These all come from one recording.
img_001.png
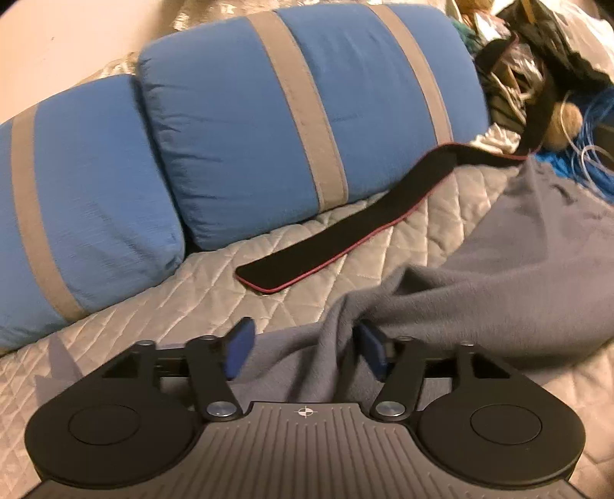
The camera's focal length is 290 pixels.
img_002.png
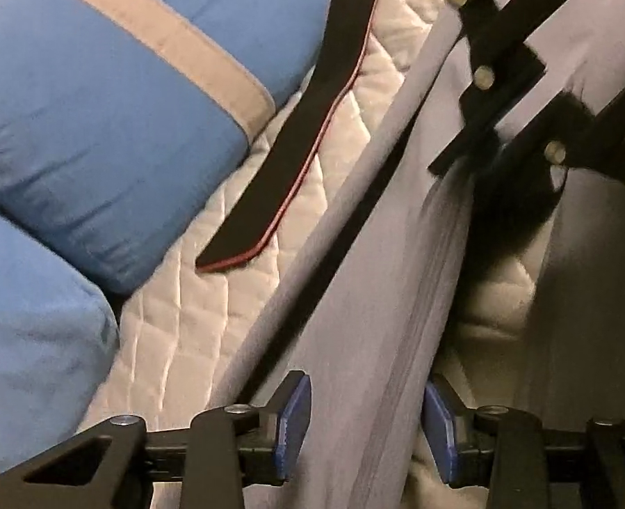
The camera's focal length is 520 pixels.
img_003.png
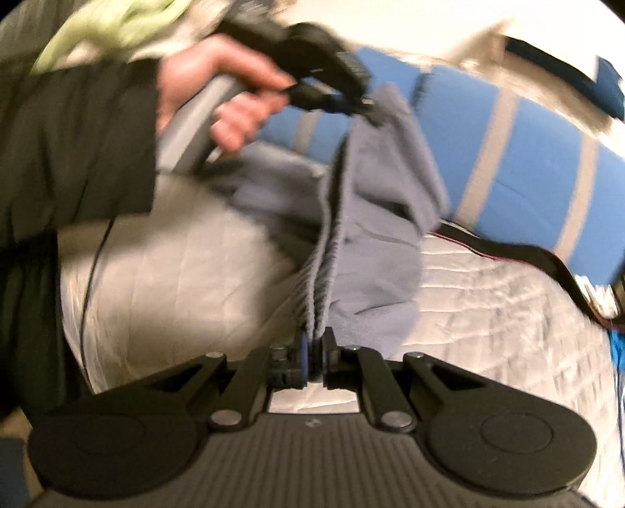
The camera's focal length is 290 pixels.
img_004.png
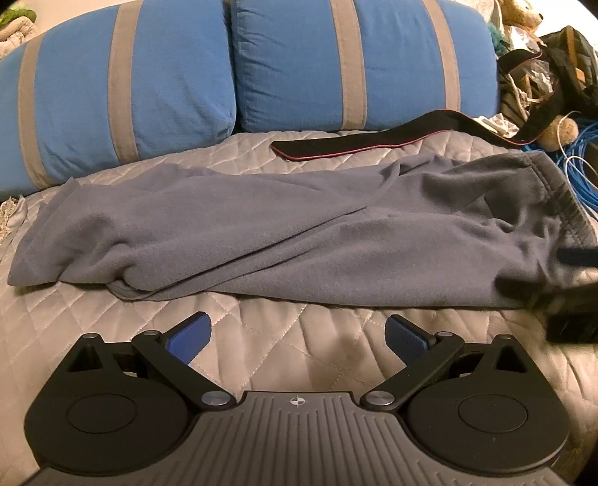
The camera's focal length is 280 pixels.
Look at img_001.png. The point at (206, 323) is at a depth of 26cm.
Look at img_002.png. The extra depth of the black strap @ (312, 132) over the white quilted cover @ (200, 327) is 7cm.
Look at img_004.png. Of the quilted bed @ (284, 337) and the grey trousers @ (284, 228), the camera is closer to the quilted bed.
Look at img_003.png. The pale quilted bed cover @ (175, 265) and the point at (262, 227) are 13cm apart.
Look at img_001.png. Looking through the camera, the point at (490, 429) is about 4cm away.
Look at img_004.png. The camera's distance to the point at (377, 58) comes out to 39cm.
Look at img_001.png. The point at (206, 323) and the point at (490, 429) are 25cm apart.
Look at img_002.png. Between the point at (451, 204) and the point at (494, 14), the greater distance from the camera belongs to the point at (451, 204).
